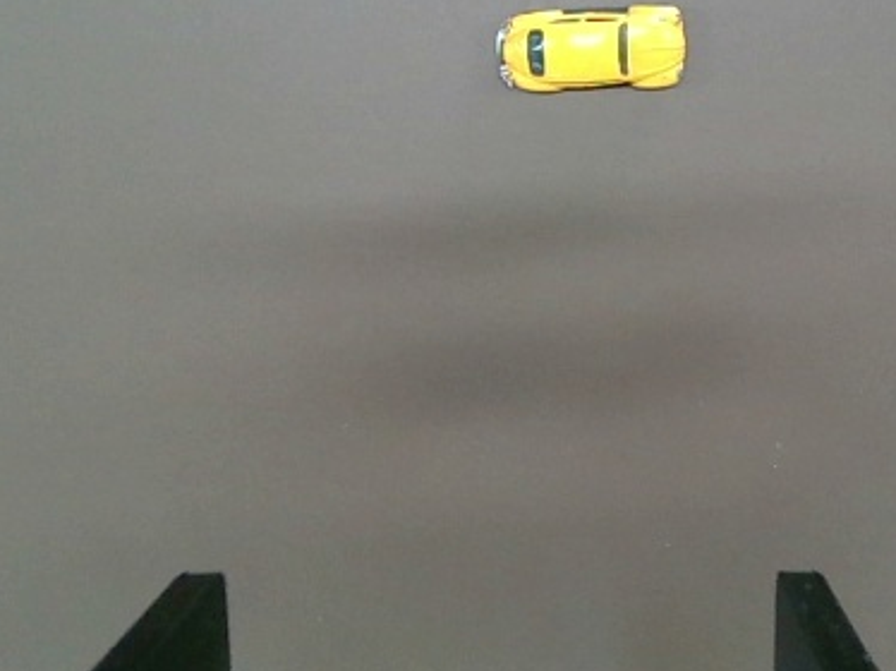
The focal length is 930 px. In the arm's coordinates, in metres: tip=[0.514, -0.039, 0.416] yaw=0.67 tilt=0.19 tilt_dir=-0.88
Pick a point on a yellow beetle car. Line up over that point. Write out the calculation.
Yellow beetle car: at (552, 51)
Going straight down, the gripper lands at: (542, 145)
Gap right in the picture ≈ 0.007 m
Gap up in the picture ≈ 0.059 m
Picture right, in the arm's axes = (cos(yaw), sin(yaw)) = (cos(0.67), sin(0.67)) = (0.784, 0.621)
Picture up, in the arm's axes = (-sin(yaw), cos(yaw)) = (-0.621, 0.784)
Move = gap right × picture right + gap up × picture up = 0.007 × (0.784, 0.621) + 0.059 × (-0.621, 0.784) = (-0.031, 0.051) m
Target = tip + move = (0.514, -0.039) + (-0.031, 0.051) = (0.483, 0.012) m
Length of the move = √((-0.031)² + 0.051²) = 0.060 m
Lined up before the move (within 0.02 m)? 0.060 ≥ 0.02, so no
